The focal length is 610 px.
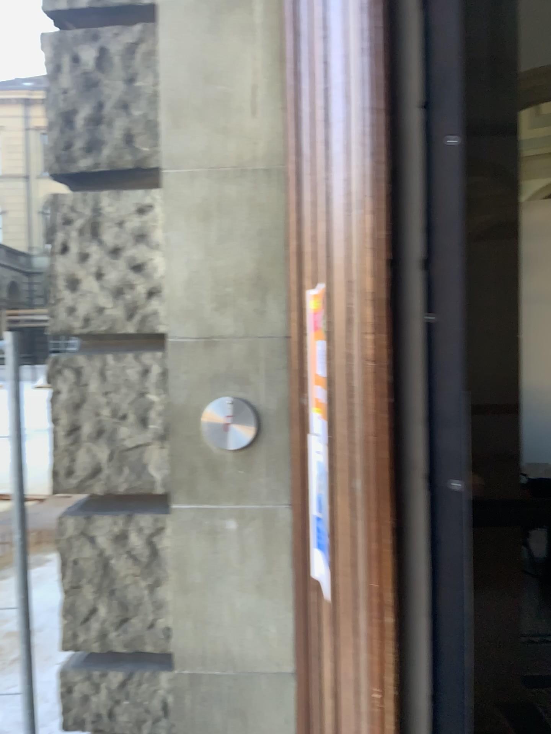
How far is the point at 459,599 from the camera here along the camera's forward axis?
533 millimetres

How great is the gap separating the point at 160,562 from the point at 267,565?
349 millimetres

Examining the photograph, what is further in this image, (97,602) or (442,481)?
(97,602)

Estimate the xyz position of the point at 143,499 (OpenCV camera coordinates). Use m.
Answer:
(-0.41, 0.44, 1.94)

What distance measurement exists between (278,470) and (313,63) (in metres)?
1.13

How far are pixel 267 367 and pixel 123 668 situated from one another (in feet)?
3.52

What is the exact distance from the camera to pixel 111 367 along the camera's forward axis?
76.5 inches

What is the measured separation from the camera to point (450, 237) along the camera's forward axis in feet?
1.71

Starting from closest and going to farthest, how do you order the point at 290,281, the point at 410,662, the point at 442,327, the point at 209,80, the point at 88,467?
the point at 442,327
the point at 410,662
the point at 290,281
the point at 209,80
the point at 88,467

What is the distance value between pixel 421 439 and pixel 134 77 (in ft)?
5.84

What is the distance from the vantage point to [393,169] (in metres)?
0.52

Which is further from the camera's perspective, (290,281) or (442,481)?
(290,281)

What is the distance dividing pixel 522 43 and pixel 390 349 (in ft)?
7.95

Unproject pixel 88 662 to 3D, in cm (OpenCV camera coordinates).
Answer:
(-59, 97, 197)

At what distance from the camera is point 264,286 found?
1838mm

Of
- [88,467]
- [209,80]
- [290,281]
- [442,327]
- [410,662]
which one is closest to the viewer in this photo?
[442,327]

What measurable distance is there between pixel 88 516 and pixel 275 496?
606 mm

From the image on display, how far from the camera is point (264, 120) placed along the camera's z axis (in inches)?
72.0

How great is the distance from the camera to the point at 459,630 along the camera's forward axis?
1.76ft

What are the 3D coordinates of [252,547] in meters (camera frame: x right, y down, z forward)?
(-0.07, 0.57, 1.85)

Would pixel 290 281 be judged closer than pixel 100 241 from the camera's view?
Yes

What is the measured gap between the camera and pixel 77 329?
1967 mm

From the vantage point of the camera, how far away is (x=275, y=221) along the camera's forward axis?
6.03ft
